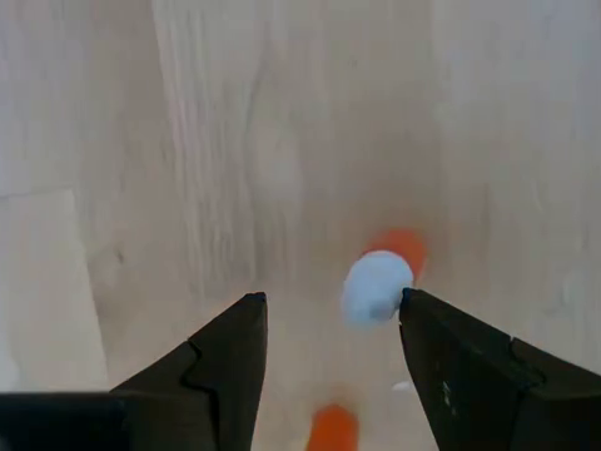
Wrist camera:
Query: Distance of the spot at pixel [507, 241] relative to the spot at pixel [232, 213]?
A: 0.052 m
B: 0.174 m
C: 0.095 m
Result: C
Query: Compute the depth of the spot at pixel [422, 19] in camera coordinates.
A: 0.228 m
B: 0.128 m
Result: B
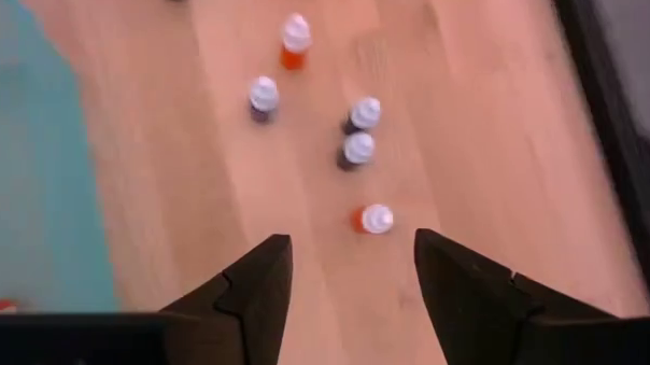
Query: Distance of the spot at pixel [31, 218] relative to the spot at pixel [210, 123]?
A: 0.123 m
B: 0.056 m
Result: A
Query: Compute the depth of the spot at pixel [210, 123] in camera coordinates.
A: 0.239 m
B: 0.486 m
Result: A
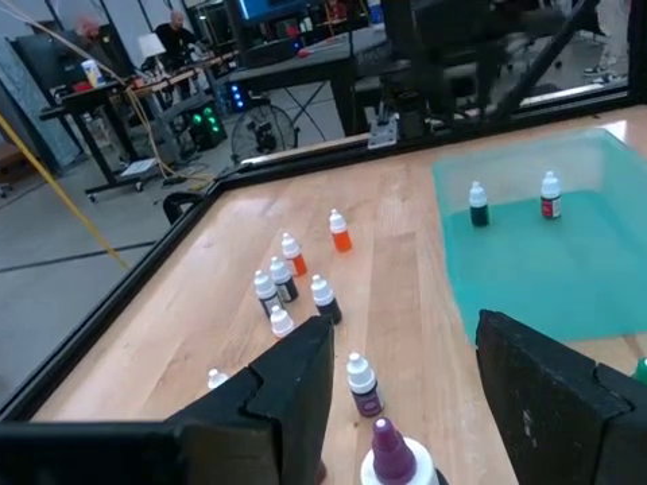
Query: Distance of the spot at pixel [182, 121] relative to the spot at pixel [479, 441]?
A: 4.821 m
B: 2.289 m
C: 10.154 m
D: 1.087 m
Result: A
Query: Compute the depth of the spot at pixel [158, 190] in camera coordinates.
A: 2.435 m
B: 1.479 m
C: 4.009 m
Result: C
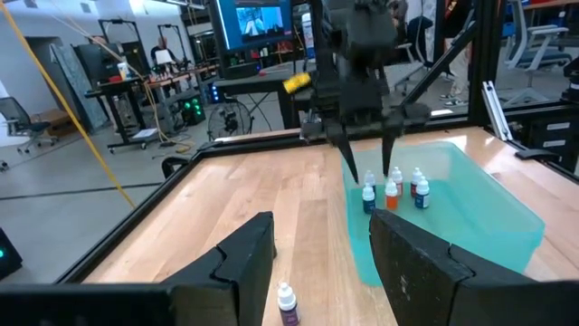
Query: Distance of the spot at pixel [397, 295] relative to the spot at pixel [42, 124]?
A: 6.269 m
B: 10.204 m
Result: A
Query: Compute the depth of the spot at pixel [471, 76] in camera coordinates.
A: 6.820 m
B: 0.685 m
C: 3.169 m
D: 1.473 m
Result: B
